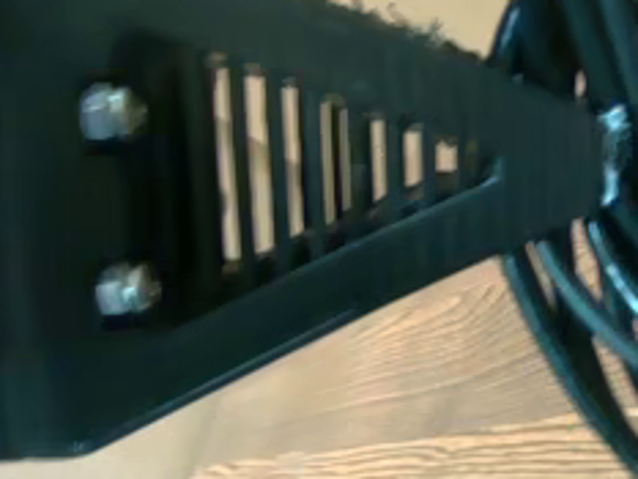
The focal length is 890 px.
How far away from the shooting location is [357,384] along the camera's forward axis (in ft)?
2.602

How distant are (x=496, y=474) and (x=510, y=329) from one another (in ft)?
0.359

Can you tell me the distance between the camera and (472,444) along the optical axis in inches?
23.59

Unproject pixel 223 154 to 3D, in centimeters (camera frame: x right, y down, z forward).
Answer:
(-1.1, -1.1, 11.7)

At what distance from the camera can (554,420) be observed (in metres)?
0.533

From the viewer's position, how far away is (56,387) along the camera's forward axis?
0.107 meters

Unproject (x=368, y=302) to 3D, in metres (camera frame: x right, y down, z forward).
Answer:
(0.007, 0.008, 0.116)

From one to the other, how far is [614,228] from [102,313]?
67mm

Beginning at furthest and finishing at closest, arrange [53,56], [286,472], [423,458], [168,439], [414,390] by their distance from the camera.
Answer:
[168,439] → [286,472] → [414,390] → [423,458] → [53,56]

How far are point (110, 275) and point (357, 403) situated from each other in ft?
2.239

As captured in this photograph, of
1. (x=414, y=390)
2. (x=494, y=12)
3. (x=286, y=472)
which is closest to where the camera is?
(x=414, y=390)

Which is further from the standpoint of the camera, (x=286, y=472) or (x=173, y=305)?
(x=286, y=472)

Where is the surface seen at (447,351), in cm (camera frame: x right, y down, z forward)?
(10.1, 8.8, 68.8)

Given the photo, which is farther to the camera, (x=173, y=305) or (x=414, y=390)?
(x=414, y=390)

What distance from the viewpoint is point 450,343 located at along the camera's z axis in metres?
0.688

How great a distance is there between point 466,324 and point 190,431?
499 mm

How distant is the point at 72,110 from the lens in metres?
0.105

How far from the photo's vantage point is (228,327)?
11.3 cm

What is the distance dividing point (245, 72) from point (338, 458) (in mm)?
680

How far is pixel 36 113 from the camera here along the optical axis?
0.103 m

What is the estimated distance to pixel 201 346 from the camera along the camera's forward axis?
0.112m

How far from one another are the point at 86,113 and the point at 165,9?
0.014 m
